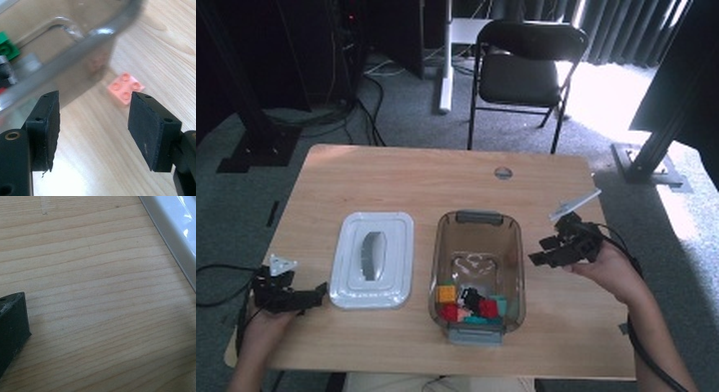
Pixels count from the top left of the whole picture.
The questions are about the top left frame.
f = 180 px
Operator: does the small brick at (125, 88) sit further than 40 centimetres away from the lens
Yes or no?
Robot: no
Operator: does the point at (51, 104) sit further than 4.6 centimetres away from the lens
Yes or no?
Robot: yes
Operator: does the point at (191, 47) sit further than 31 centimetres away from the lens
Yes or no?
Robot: no
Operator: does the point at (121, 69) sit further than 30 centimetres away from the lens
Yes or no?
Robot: no
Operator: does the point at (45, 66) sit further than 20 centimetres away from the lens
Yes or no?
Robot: no
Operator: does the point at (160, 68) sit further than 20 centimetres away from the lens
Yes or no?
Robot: yes
